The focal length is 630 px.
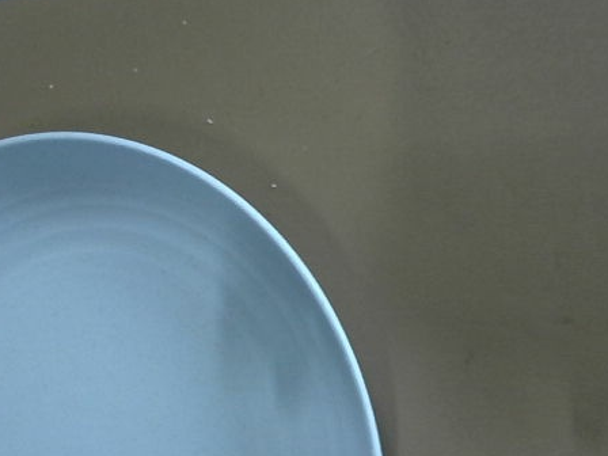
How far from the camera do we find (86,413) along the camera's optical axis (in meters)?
0.233

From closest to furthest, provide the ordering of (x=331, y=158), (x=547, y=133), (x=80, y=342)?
(x=547, y=133) < (x=331, y=158) < (x=80, y=342)

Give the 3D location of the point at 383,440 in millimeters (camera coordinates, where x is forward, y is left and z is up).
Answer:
(205, -26, -68)

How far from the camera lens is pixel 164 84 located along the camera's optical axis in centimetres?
23.7

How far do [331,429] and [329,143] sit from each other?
0.093 metres

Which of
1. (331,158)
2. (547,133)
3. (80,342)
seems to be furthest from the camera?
(80,342)

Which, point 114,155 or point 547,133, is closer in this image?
point 547,133

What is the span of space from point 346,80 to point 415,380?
103mm

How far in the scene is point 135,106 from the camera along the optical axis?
0.240 metres

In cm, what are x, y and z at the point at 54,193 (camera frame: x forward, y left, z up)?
(23.3, 8.9, 1.3)

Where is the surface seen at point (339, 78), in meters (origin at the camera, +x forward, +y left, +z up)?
(0.216, -0.012, 0.052)

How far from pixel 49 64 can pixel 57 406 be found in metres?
0.130

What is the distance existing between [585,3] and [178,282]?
0.165 meters

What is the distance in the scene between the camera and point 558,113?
0.193m

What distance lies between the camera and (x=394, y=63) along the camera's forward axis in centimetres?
21.0

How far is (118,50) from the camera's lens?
0.800 feet

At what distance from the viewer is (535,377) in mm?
191

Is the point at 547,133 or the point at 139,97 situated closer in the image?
the point at 547,133

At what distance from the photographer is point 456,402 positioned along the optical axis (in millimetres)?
198

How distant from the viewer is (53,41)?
0.253m

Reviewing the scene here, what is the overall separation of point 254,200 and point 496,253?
85mm

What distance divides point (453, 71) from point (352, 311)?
8.7 centimetres

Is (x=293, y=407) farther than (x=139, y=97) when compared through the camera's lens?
No
